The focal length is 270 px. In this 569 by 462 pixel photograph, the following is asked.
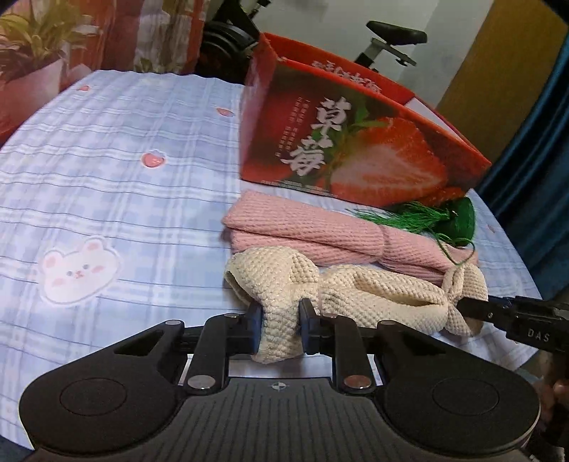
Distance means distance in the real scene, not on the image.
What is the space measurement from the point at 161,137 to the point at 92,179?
10.1 centimetres

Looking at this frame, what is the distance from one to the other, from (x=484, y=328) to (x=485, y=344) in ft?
0.070

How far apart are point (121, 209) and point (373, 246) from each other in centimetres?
22.0

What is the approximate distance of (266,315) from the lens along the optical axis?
13.5 centimetres

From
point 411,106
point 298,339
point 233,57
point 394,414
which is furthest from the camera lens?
point 233,57

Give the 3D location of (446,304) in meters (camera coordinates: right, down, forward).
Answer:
(0.154, 0.059, 0.205)

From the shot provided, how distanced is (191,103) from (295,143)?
0.218 meters

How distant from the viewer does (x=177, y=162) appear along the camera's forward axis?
0.252 m

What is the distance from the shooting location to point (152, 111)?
304mm

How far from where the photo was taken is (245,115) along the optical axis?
0.286 m

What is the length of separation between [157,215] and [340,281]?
0.496 feet

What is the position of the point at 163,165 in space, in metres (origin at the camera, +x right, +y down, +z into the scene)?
(-0.117, -0.075, 0.242)

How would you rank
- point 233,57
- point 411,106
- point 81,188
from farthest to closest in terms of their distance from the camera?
point 233,57 → point 411,106 → point 81,188

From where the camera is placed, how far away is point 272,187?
0.893ft

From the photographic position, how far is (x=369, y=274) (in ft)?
0.593

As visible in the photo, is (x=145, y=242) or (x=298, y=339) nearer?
(x=298, y=339)

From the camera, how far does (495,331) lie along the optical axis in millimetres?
240

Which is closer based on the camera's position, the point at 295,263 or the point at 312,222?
the point at 295,263

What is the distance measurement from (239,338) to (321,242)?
0.134m

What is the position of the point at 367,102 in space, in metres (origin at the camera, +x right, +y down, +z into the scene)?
(0.078, -0.122, 0.204)

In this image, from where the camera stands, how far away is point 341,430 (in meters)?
0.043

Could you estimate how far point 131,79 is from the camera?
364mm
